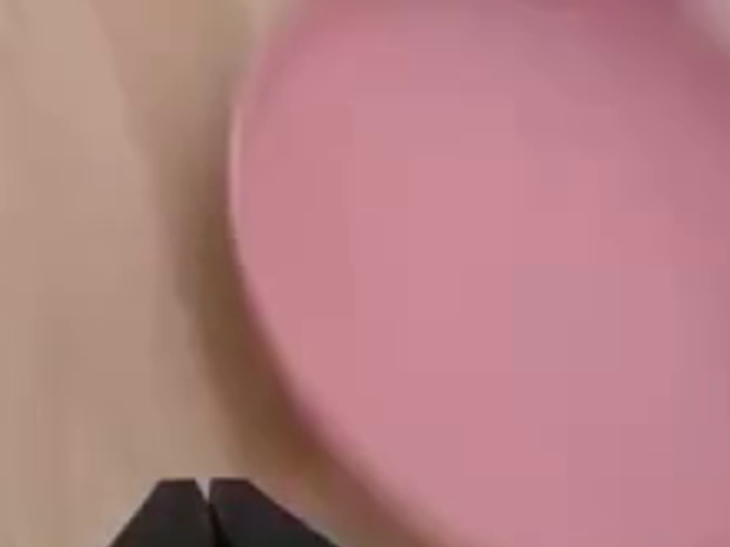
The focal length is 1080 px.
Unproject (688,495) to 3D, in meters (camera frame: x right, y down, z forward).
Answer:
(0.082, 0.059, 0.307)

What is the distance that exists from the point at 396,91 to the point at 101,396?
136 mm

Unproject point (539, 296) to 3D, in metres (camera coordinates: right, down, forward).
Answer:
(0.046, 0.007, 0.317)

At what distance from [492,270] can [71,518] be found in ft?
0.461

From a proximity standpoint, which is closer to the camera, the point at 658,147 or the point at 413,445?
the point at 413,445

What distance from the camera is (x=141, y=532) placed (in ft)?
0.291

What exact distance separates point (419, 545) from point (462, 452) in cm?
2.9

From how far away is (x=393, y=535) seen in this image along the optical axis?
263 mm

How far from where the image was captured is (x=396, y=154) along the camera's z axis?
318 millimetres

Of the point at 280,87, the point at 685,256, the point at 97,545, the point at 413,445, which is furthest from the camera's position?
the point at 685,256

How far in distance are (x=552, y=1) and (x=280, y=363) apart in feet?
0.478

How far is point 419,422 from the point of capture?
0.280m

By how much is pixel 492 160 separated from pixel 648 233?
0.052 meters

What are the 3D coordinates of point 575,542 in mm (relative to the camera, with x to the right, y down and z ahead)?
(51, 68, 285)

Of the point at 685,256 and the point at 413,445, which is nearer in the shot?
the point at 413,445

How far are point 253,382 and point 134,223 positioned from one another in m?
0.050

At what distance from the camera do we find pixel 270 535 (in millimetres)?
90

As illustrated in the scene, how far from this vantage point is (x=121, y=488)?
0.236m

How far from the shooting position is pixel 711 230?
358 mm

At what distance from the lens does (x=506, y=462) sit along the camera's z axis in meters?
0.287

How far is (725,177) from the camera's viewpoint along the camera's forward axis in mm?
354

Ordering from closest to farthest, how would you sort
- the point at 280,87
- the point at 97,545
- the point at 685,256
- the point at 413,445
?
1. the point at 97,545
2. the point at 413,445
3. the point at 280,87
4. the point at 685,256
